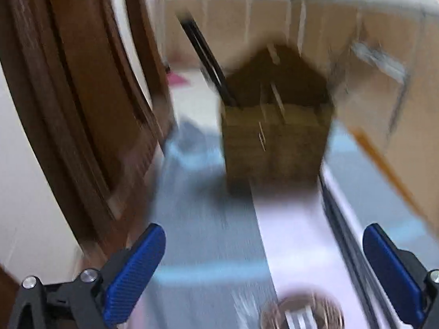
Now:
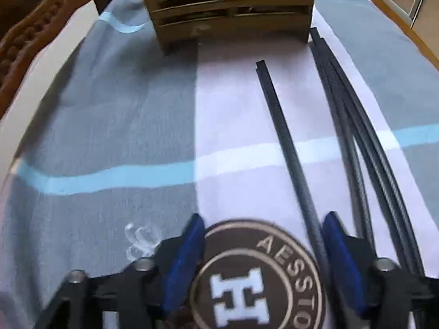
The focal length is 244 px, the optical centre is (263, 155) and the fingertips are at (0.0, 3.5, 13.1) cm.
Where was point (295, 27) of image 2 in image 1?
[309, 173]
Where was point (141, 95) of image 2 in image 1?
[222, 220]
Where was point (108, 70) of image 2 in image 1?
[185, 197]
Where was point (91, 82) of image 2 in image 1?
[177, 206]
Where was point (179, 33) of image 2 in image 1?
[240, 179]
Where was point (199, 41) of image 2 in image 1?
[249, 181]
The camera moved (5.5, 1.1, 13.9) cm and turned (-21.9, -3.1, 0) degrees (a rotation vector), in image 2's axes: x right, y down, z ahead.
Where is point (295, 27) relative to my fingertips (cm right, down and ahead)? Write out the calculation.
Match in image 1: (309, 173)
Lens distortion: too large to triangulate
Depth ≈ 19.3 cm
Right of the camera ≈ 2.8 cm
Down from the camera ≈ -11.3 cm
From the fingertips = (right, down, depth) − fingertips = (2.8, -11.3, 19.3) − (0.0, 3.5, 13.1) = (2.8, -14.8, 6.2) cm
Is that point where the fingertips would close? no
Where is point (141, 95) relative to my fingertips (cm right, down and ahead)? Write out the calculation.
Match in image 1: (222, 220)
Lens distortion: too large to triangulate
Depth ≈ 17.3 cm
Right of the camera ≈ -9.7 cm
Down from the camera ≈ -4.8 cm
From the fingertips = (right, down, depth) − fingertips = (-9.7, -4.8, 17.3) − (0.0, 3.5, 13.1) = (-9.7, -8.3, 4.2) cm
Is that point where the fingertips would close? no
